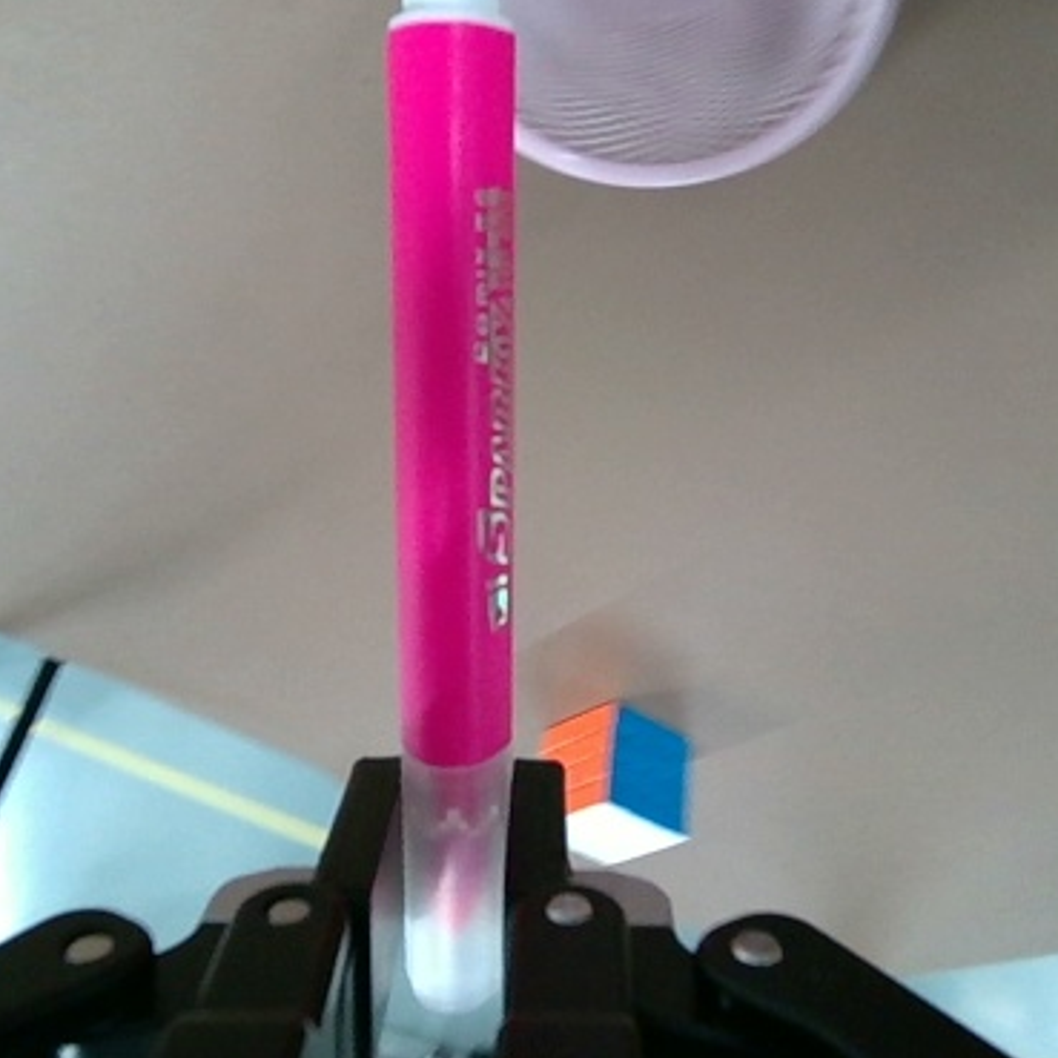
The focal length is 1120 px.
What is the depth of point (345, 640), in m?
0.595
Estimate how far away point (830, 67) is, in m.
0.220
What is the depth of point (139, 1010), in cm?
10.8
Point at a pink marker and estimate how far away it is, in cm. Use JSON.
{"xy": [448, 35], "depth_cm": 11.5}
